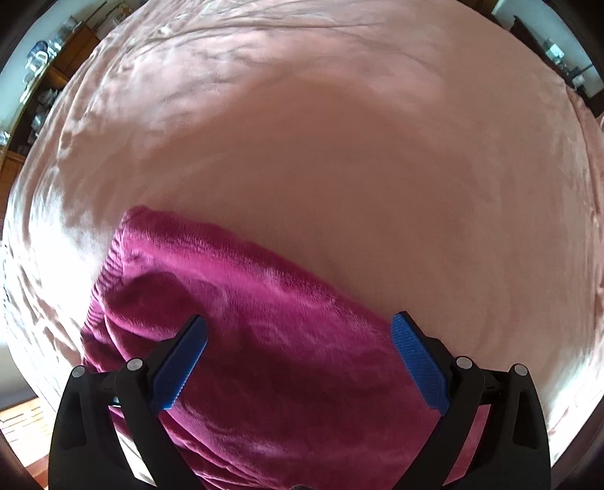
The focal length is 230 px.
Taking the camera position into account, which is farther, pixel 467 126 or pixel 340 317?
pixel 467 126

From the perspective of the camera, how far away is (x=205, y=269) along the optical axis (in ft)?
0.45

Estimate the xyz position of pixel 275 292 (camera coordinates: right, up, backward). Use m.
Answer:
(-0.016, -0.026, -0.139)

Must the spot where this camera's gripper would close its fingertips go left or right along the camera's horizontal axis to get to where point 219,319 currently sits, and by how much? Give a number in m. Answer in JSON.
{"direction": "left", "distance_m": 0.057}

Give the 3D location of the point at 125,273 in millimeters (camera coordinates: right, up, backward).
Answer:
(-132, -17, -138)

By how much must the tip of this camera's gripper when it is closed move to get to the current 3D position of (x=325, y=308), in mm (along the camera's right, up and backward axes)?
(15, -1, -9)

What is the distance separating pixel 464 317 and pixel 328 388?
138 mm

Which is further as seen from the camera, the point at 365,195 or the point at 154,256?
the point at 365,195

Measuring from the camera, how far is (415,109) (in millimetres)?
202

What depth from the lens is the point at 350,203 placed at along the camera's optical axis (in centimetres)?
18.9

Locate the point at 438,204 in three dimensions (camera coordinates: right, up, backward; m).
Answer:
(0.128, 0.042, -0.187)

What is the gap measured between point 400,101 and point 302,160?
13.8 cm

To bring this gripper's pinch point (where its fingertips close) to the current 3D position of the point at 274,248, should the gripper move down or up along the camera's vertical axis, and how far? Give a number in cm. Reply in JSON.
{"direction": "up", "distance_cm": 3.5}

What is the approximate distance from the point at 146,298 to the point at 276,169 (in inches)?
5.98

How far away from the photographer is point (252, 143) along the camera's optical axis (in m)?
0.20

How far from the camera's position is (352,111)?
20.3cm

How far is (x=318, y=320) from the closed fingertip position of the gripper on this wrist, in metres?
0.02

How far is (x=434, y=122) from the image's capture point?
0.20 metres

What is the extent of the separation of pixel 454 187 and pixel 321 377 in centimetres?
21.1

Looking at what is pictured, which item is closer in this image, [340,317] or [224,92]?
[340,317]

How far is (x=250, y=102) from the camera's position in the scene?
0.21m

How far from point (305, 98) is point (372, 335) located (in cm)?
22.9

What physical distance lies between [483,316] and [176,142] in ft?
1.21

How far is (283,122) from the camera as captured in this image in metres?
0.20

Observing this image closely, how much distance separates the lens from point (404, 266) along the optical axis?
179mm
